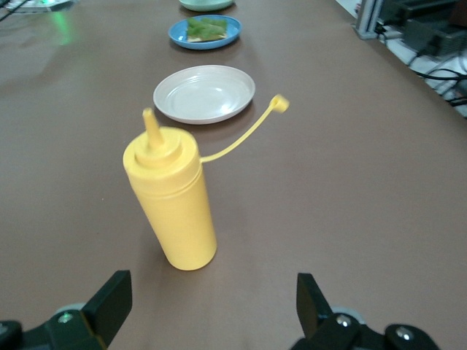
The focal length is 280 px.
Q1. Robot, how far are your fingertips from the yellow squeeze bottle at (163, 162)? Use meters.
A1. approx. 0.097 meters

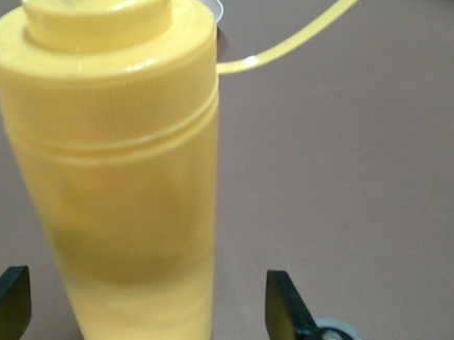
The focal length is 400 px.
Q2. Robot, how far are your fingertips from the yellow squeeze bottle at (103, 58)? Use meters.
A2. approx. 0.110 meters

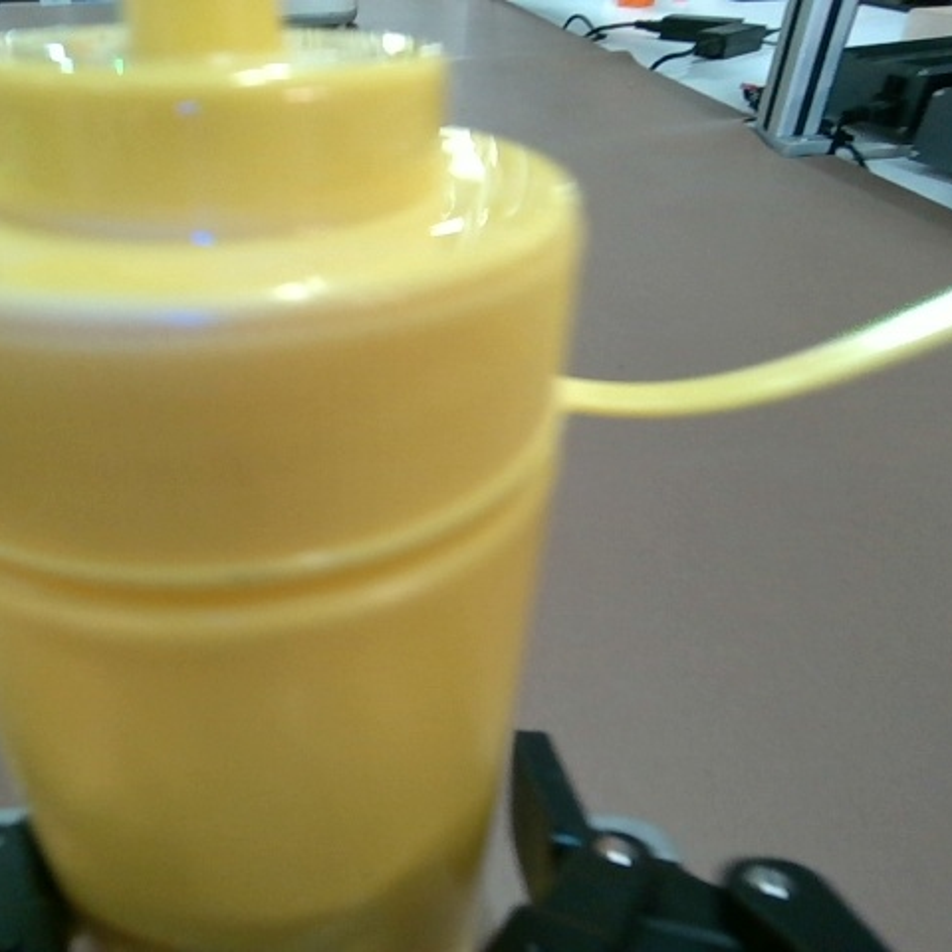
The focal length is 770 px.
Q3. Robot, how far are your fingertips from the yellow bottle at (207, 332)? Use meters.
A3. approx. 0.108 meters

